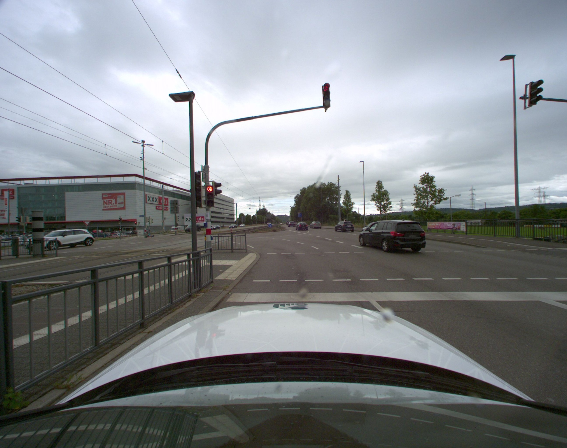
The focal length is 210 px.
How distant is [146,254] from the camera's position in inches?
444

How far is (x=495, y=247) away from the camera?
449 inches

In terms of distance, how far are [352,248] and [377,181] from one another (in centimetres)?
2728

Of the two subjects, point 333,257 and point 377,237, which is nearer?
point 333,257

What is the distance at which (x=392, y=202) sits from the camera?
116ft

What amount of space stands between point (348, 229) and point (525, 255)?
20.6m

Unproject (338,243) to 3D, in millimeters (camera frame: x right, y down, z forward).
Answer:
(3720, 1458, 15444)

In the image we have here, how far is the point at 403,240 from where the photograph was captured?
9.55 metres

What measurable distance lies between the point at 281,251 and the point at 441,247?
9.09 meters

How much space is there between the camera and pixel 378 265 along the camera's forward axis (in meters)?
7.38

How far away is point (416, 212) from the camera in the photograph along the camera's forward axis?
24873 mm

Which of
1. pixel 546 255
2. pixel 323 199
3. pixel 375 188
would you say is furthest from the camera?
pixel 323 199

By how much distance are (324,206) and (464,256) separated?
177 ft

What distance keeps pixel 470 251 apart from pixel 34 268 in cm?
1868

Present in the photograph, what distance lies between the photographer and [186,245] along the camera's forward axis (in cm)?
1577

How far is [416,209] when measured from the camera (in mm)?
25129

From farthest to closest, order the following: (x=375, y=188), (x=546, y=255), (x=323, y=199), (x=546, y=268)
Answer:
(x=323, y=199), (x=375, y=188), (x=546, y=255), (x=546, y=268)

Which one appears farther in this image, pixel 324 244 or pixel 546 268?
pixel 324 244

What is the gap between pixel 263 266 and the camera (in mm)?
7590

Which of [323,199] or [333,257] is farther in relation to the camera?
[323,199]

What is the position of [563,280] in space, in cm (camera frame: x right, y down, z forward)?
(691, 142, 531)

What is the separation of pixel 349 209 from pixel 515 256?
3861 cm

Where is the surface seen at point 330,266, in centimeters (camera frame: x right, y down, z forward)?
(149, 152, 735)
